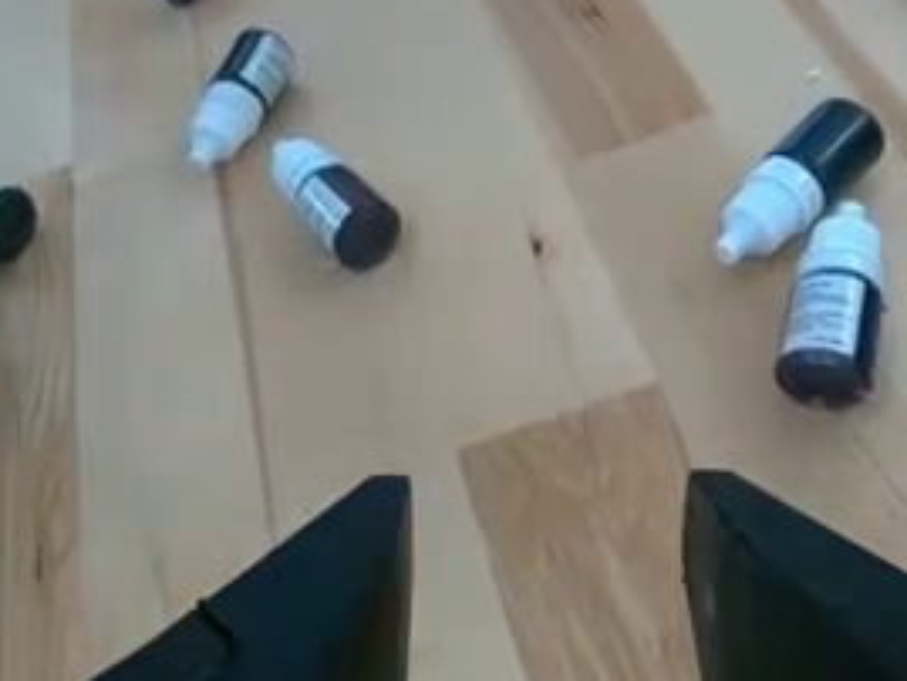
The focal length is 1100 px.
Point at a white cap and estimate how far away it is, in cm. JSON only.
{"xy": [773, 207], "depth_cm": 24.1}
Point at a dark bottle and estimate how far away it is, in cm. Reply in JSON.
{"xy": [348, 214], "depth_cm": 26.6}
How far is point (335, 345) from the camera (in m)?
0.265
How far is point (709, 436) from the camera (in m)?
0.226
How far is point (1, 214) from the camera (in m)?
0.303
